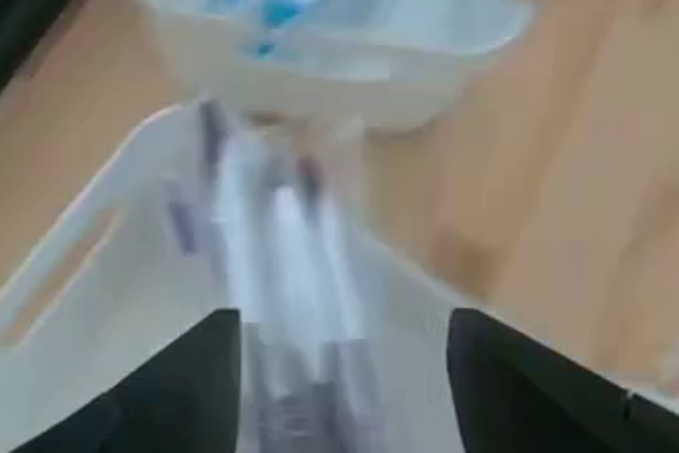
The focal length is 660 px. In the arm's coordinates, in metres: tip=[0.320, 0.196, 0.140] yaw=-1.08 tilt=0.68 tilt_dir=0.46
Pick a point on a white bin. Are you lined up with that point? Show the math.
White bin: at (137, 327)
Spot straight below the gripper: (325, 385)
Error right in the picture ≈ -0.067 m
Error up in the picture ≈ 0.027 m
Picture right, in the arm's axes = (cos(yaw), sin(yaw)) = (cos(-1.08), sin(-1.08)) = (0.471, -0.882)
Picture up, in the arm's axes = (-sin(yaw), cos(yaw)) = (0.882, 0.471)
Move = error right × picture right + error up × picture up = -0.067 × (0.471, -0.882) + 0.027 × (0.882, 0.471) = (-0.008, 0.072) m
New position = tip + move = (0.320, 0.196) + (-0.008, 0.072) = (0.312, 0.268) m
Distance to move = √((-0.008)² + 0.072²) = 0.072 m
Lined up (within 0.02 m)? 0.072 ≥ 0.02, so no
